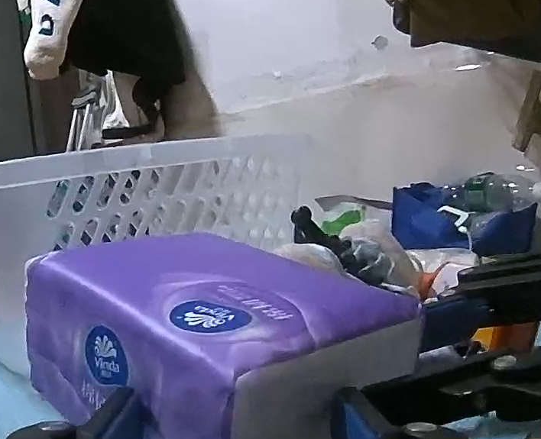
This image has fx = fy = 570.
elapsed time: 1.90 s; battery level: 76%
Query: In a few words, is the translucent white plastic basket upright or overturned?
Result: It is upright.
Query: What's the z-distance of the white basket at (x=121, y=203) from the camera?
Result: 13.3 inches
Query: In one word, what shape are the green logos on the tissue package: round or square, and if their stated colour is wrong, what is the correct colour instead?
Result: Blue
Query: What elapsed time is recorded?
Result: The recorded elapsed time is 1.90 s.
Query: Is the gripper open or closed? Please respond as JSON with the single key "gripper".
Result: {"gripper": "open"}
